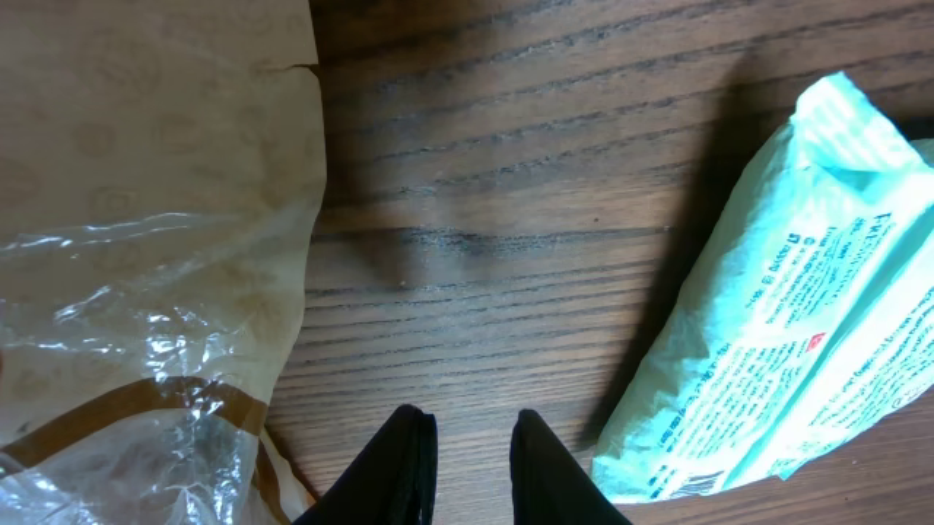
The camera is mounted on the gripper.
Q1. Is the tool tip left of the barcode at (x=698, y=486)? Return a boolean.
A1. True

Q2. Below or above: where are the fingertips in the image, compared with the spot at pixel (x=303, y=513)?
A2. Above.

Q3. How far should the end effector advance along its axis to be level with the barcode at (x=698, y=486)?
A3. Approximately 0.021 meters.

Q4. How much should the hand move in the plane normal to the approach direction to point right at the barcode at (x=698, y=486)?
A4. Right by 0.066 meters, down by 0.043 meters.

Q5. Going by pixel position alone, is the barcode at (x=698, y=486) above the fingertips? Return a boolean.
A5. False.

